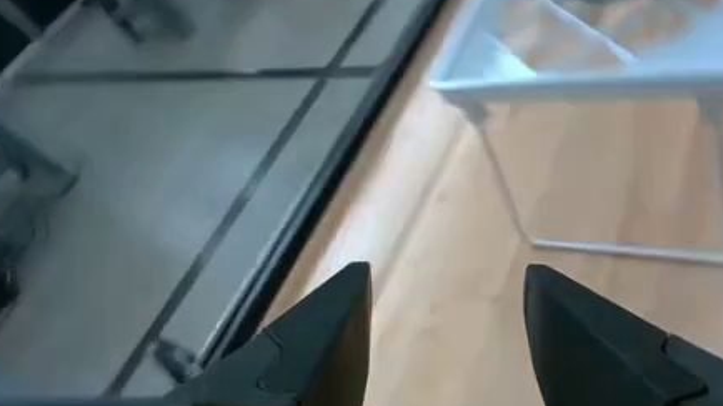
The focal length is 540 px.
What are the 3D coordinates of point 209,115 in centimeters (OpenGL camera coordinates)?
(-65.0, 37.7, -238.4)

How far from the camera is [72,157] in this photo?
2.714m

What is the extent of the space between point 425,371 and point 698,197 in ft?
0.690

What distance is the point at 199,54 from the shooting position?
2843 mm

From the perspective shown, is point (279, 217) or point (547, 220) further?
point (279, 217)

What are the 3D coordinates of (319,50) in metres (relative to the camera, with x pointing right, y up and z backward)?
(-0.176, 0.651, -2.325)

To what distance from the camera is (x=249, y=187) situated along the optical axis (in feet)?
6.312

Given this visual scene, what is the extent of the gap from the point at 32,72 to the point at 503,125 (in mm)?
4006

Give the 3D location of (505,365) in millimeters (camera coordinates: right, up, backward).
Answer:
(89, -100, -326)

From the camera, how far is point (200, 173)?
211.9 centimetres

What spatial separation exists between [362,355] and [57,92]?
3.729 m

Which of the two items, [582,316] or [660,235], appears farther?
[660,235]

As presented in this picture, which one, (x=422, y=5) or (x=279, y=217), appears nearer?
(x=422, y=5)

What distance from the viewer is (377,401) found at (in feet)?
1.160

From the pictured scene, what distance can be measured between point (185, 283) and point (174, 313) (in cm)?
10.4

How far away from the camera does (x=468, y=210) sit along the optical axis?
0.414 meters

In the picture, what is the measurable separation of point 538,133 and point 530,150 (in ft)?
0.061

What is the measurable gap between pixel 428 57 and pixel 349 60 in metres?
1.673

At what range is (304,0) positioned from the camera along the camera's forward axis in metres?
2.723

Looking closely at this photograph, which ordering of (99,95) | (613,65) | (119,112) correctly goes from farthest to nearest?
(99,95)
(119,112)
(613,65)

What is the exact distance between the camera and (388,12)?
7.545 feet

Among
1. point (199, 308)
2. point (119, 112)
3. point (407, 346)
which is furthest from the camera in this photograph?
point (119, 112)

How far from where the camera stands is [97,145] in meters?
2.689
